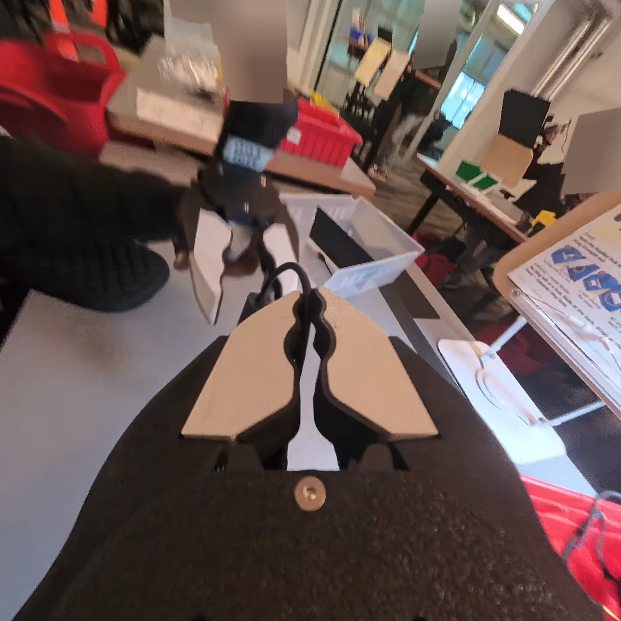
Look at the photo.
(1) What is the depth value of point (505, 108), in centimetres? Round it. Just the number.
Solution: 159
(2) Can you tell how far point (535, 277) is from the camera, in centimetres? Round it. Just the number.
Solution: 41
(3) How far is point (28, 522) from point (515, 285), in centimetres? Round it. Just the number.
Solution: 63
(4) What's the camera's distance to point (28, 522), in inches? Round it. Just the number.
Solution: 8
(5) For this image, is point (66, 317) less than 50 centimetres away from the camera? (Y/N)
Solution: Y
